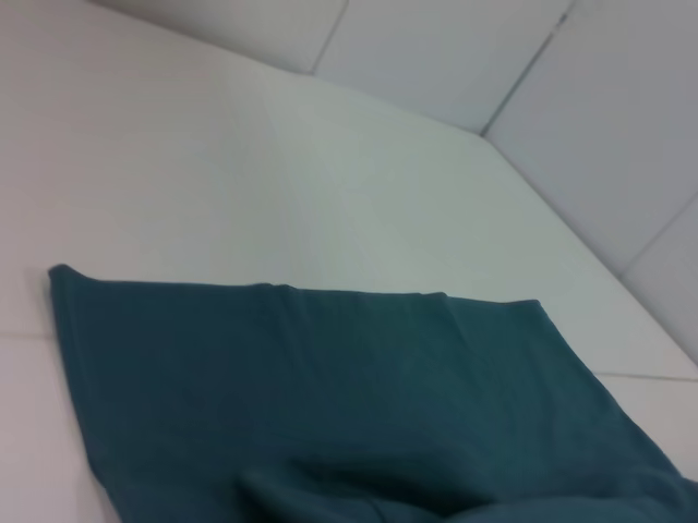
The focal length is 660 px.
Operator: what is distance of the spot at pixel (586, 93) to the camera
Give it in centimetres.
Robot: about 107.2 centimetres
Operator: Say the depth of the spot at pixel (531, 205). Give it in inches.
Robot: about 41.7 inches
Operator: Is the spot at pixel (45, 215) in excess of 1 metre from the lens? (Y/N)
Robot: N
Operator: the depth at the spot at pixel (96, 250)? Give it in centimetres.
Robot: about 46.9 centimetres
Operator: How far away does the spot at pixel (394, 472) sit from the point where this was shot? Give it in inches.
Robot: about 17.3 inches
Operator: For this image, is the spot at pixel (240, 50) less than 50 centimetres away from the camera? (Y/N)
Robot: N
